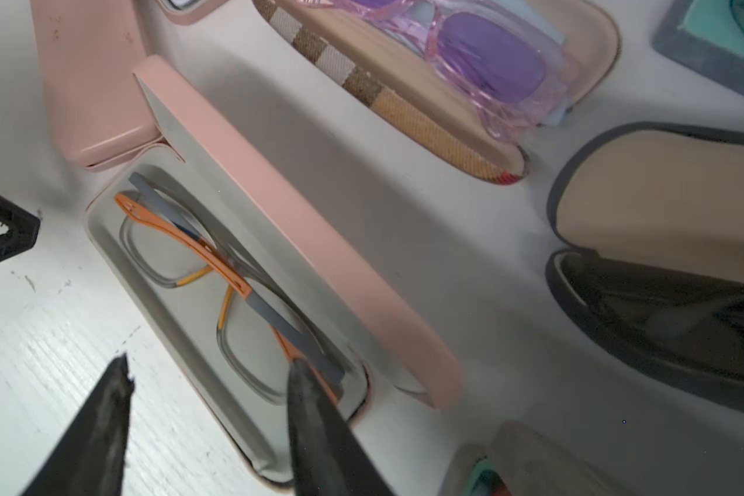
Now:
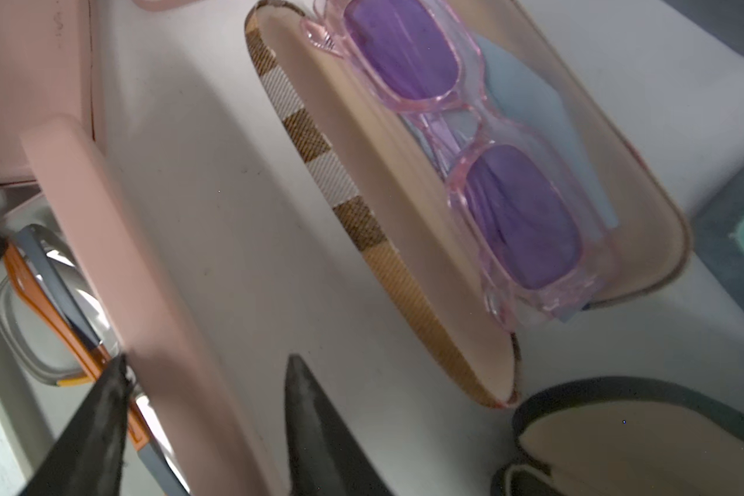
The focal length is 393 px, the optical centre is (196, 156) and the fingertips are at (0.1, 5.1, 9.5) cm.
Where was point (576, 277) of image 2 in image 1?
[549, 85]
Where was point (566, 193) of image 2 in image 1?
[516, 29]
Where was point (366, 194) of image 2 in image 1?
[362, 67]
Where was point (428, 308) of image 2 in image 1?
[436, 128]
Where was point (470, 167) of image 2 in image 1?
[436, 37]
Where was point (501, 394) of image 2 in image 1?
[509, 170]
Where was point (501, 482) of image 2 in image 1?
[552, 266]
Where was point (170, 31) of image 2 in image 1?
[204, 31]
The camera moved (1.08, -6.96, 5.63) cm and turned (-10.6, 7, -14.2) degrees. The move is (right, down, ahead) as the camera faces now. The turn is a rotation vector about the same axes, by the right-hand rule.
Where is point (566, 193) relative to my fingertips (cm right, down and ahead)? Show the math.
Match in image 1: (516, 29)
Lens distortion: small, but non-square pixels can throw off triangulation
Depth ≈ 14.8 cm
Right of the camera = (x - centre x) · depth / focal length = (566 - 196) · 14.8 / 393 = 13.9 cm
Down from the camera = (y - centre y) · depth / focal length = (193 - 156) · 14.8 / 393 = 1.4 cm
From the fingertips = (right, down, depth) - fingertips = (13.9, 1.4, 14.8) - (0.1, 5.1, 9.5) = (13.8, -3.7, 5.3) cm
Between the fingers? no
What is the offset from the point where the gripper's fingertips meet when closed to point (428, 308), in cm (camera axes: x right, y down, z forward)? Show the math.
Match in image 1: (436, 128)
Lens distortion: small
Without the rotation = (436, 128) rotated by (10.6, -7, 14.2) degrees = (386, 110)
Disparity in y = 110 - 308 = -198 px
Pixels from centre = 110 - 156 = -46 px
Depth = (focal length · move down - pixels from centre · move ahead) / disparity = (393 · (-6.96) - (-46) · 5.63) / (-198) = (-2735.28 - (-258.98)) / (-198) = -2476.3 / (-198) = 12.5 cm
Right of the camera ≈ 7.4 cm
Down from the camera ≈ 4.5 cm
From the fingertips = (right, down, depth) - fingertips = (7.4, 4.5, 12.5) - (0.1, 5.1, 9.5) = (7.3, -0.6, 3.0) cm
Between the fingers? no
